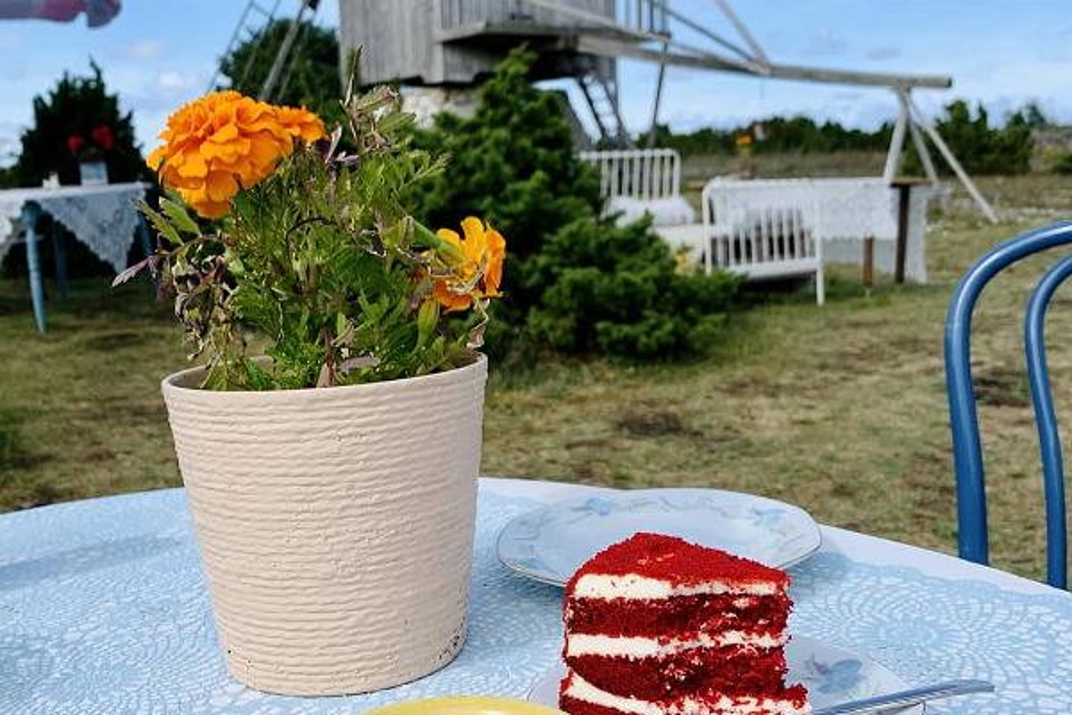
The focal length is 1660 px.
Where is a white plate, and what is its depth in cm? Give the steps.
Position in the image: (661, 515)
Edges: (501, 537), (812, 519)
Size in the image = √((812 - 501)² + (537 - 519)²) = 312 px
Actual size ≈ 16.5 cm
Depth = focal length · actual size / size in the image = 1660 · 16.5 / 312 = 87.8 cm
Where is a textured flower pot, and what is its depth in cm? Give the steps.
Position in the image: (335, 524)
Edges: (320, 392), (352, 692)
Size in the image = √((352 - 320)² + (692 - 392)²) = 302 px
Actual size ≈ 14.3 cm
Depth = focal length · actual size / size in the image = 1660 · 14.3 / 302 = 78.6 cm
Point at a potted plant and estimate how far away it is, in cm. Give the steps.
Position in the image: (326, 388)
Edges: (293, 109), (358, 689)
Size in the image = √((358 - 293)² + (689 - 109)²) = 584 px
Actual size ≈ 27.5 cm
Depth = focal length · actual size / size in the image = 1660 · 27.5 / 584 = 78.2 cm
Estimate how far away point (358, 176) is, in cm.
78.5
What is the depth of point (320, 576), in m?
0.79
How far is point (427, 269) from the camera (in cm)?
78.8
